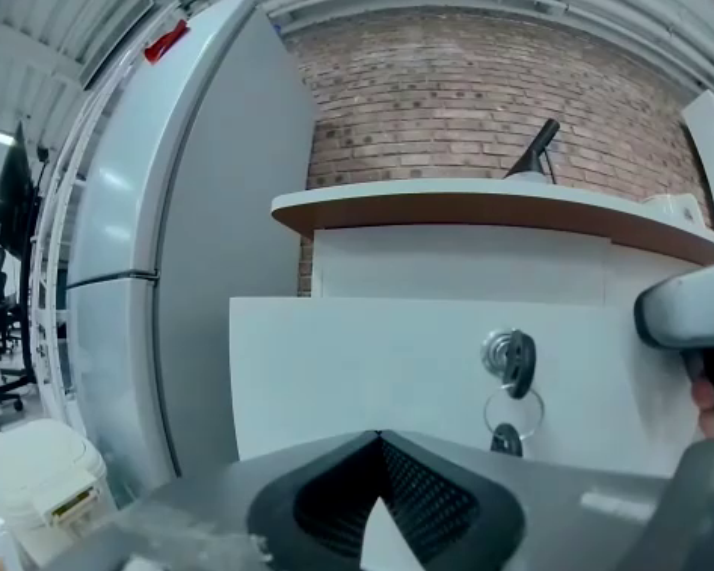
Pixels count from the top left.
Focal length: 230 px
If I drew a straight line from the spot at pixel 281,277 to the spot at pixel 213,227, how long would it be (cm)?
27.4 cm
depth from camera for the spot at pixel 213,227
[cm]
42.2 cm
Estimate how far from the lens the spot at pixel 281,277 is. [cm]
67.1 cm
Identify the one closer to the camera: the spot at pixel 512,237 or the spot at pixel 248,230.
The spot at pixel 512,237
Which one is less deep in the scene, the spot at pixel 440,281 or the spot at pixel 231,183?
The spot at pixel 440,281
how far away is the spot at pixel 411,275 from the camera in this shot
[cm]
21.9 cm
How far are the spot at pixel 248,230 and the spot at pixel 231,183 from each other (cm)?
11.5 cm
